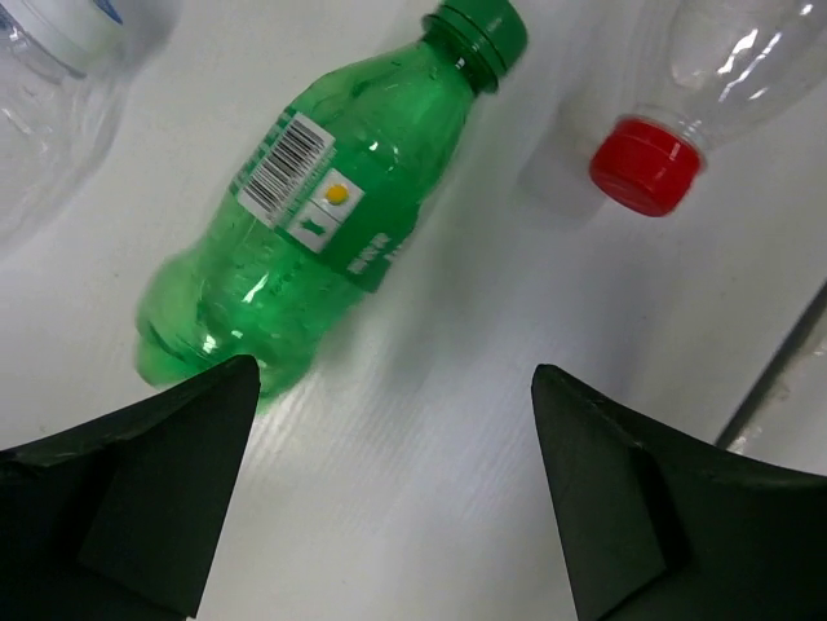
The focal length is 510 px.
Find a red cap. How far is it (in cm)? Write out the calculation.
Pixel: (644, 167)
Edge pixels: (604, 142), (687, 193)
Apparent size = sqrt((687 - 604)**2 + (193 - 142)**2) = 97 px
True size ~ 3.0 cm
Depth = focal length * true size / apparent size = 510 * 3.0 / 97 = 15.8 cm
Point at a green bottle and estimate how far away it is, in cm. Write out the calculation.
Pixel: (308, 232)
Edge pixels: (264, 141), (401, 249)
Apparent size = sqrt((401 - 264)**2 + (249 - 141)**2) = 174 px
True size ~ 5.2 cm
Depth = focal length * true size / apparent size = 510 * 5.2 / 174 = 15.2 cm
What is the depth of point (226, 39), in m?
0.19
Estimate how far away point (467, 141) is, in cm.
19.5
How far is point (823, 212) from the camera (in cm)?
19.8
